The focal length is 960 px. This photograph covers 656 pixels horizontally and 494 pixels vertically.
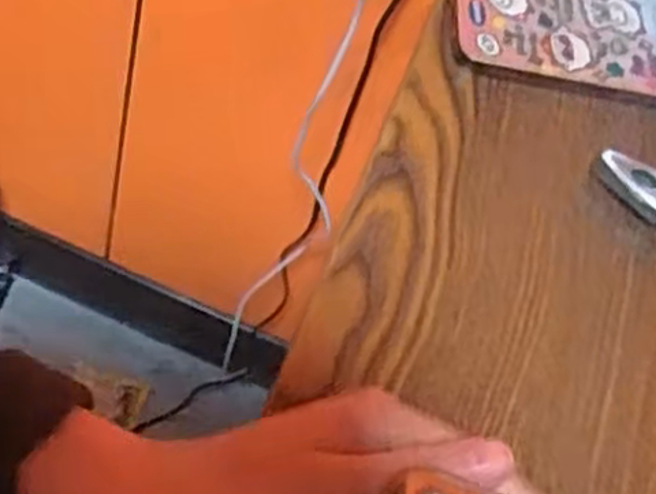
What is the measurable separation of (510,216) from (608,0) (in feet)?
0.492

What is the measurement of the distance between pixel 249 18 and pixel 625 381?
27.59 inches

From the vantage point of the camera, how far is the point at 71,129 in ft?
3.863

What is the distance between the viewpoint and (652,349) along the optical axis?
413 mm

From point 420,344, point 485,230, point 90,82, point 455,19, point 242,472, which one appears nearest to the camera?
point 242,472

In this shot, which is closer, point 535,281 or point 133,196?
point 535,281

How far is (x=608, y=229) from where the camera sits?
17.33 inches

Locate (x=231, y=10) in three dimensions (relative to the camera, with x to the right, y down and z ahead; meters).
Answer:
(-0.103, -0.253, 1.008)

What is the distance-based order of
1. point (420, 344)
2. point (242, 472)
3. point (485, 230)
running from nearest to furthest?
point (242, 472), point (420, 344), point (485, 230)

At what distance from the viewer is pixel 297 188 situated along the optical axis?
1.215 metres

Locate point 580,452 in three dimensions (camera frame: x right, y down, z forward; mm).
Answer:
(95, 77, 381)

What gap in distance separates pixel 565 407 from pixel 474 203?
96mm

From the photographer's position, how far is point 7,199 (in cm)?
124.6

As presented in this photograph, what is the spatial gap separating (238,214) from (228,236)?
3.7 centimetres

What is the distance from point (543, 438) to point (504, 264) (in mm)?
76

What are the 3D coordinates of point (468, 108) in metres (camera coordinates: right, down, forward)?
(0.066, -0.066, 0.462)

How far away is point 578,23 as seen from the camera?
492 millimetres

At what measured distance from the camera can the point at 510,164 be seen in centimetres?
45.2

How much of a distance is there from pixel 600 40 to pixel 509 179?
0.329ft

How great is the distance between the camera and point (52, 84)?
1121 millimetres

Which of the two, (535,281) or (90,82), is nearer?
(535,281)

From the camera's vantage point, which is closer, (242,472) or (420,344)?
(242,472)

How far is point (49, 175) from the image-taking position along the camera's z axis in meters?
1.230
